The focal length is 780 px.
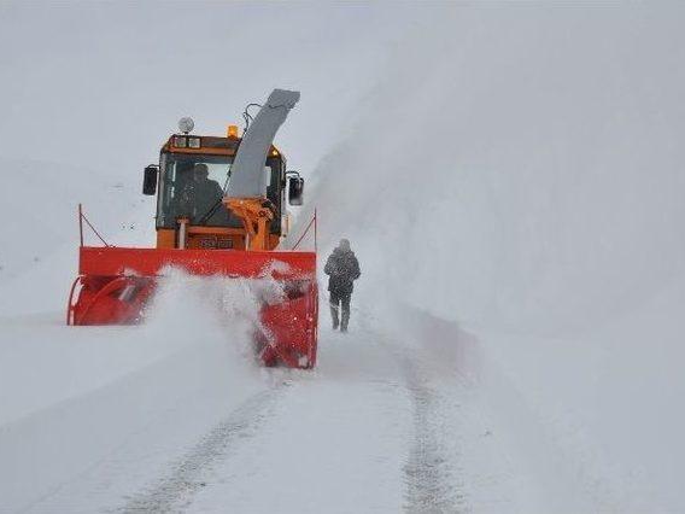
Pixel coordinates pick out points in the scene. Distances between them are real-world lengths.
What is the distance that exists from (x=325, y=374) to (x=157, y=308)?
1763 millimetres

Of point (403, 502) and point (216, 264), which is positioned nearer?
point (403, 502)

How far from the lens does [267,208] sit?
832 centimetres

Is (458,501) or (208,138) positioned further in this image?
(208,138)

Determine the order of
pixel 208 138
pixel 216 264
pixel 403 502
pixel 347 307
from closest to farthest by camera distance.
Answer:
pixel 403 502 → pixel 216 264 → pixel 208 138 → pixel 347 307

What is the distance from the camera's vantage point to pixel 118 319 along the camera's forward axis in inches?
317

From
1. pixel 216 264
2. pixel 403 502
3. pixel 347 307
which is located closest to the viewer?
pixel 403 502

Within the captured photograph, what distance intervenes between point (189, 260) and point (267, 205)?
134cm

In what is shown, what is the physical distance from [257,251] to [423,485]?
3908 mm

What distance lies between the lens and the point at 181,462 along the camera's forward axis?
406cm

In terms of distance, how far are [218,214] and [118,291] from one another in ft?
4.74

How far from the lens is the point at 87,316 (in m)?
7.96

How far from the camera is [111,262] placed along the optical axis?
7.40 m

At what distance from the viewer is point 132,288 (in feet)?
26.1

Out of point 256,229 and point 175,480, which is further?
point 256,229

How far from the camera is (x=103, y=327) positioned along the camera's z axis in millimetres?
7638

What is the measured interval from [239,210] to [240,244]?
25.3 inches

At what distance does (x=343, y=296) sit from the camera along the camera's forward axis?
40.5 feet

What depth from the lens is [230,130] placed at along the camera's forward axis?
8.94 meters

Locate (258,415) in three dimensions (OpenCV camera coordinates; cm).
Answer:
(-57, 108, 531)

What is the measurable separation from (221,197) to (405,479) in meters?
5.47

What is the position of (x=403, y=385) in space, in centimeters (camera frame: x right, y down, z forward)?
(53, 112, 680)

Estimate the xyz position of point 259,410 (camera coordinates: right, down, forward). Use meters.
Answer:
(-0.58, 1.08, 5.49)
